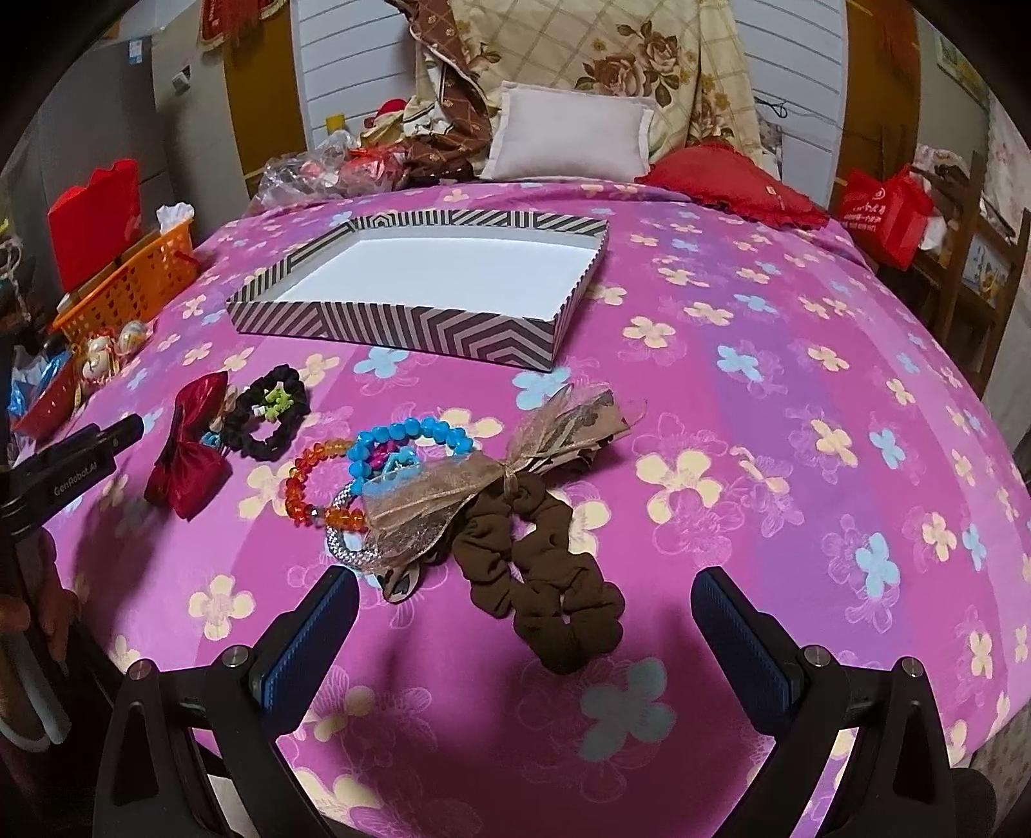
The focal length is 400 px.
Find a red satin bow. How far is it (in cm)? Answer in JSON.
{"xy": [187, 476], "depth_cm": 17.9}
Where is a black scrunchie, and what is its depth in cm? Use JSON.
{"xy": [270, 449], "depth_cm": 20.0}
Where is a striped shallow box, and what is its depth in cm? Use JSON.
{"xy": [520, 341], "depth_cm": 22.8}
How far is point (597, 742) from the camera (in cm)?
11.3
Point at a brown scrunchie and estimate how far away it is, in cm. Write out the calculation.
Pixel: (560, 586)
Opposite edges: (482, 609), (575, 554)
Size in the image = sqrt((575 - 482)^2 + (609 - 554)^2) = 108 px
Actual size ≈ 4.1 cm
Distance from the camera = focal length * actual size / size in the image = 400 * 4.1 / 108 = 15.2 cm
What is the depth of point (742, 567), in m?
0.15
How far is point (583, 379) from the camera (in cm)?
23.7
